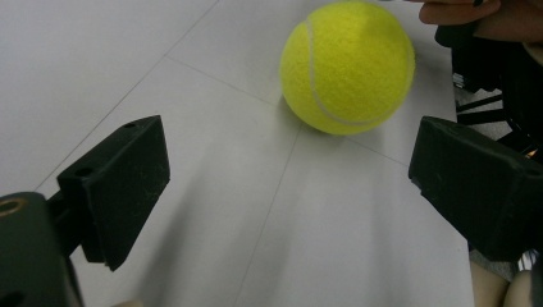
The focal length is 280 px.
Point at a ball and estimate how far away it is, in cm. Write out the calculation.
Position in the image: (347, 68)
Edge pixels: (289, 105), (402, 30)
Apparent size = √((402 - 289)² + (105 - 30)²) = 136 px
Real size ≈ 6.2 cm
Distance from the camera = focal length · real size / apparent size = 280 · 6.2 / 136 = 12.8 cm
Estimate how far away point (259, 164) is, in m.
0.146
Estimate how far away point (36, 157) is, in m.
0.118
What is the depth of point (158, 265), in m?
0.109
